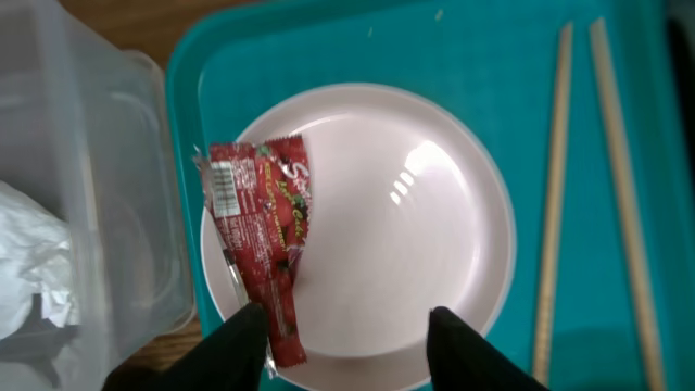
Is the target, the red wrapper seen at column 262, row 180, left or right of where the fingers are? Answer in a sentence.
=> I'd say left.
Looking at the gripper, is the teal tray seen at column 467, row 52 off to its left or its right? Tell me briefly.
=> Hmm, right.
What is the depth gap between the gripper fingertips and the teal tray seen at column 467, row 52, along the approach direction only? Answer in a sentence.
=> The teal tray seen at column 467, row 52 is 17 cm ahead.
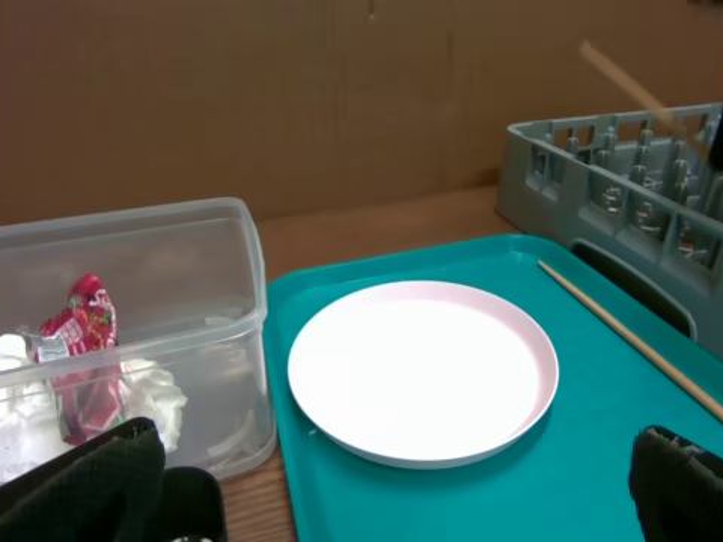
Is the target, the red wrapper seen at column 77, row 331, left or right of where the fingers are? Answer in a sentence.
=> I'd say left.
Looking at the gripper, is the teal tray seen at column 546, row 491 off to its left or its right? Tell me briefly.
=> Hmm, right.
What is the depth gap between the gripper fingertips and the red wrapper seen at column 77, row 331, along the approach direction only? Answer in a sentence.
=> The red wrapper seen at column 77, row 331 is 21 cm ahead.
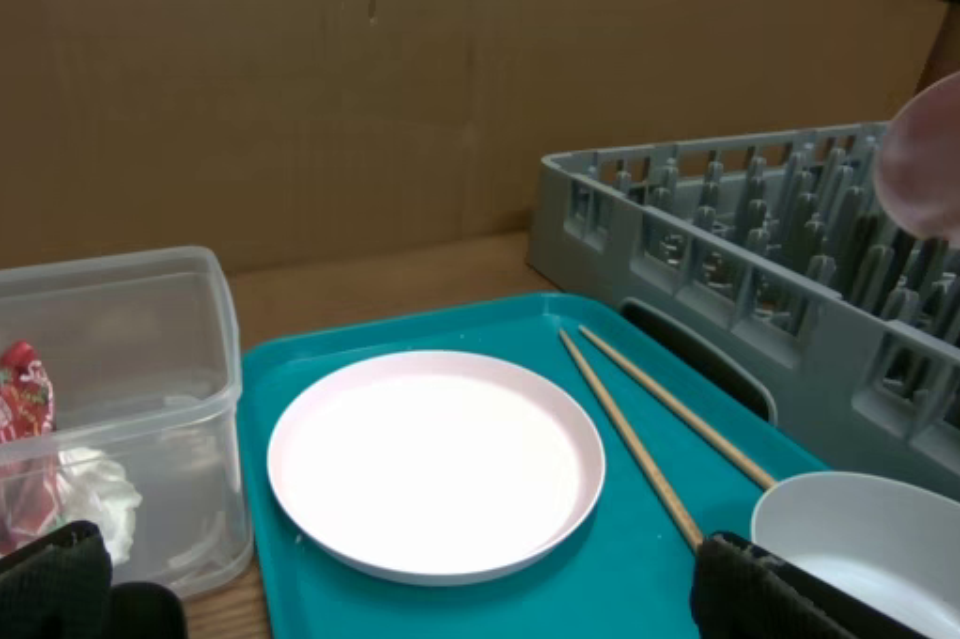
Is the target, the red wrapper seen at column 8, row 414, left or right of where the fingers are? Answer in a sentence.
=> I'd say left.
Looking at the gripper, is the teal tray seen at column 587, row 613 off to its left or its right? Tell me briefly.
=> Hmm, right.
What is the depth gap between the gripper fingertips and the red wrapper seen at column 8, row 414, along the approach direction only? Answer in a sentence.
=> The red wrapper seen at column 8, row 414 is 21 cm ahead.
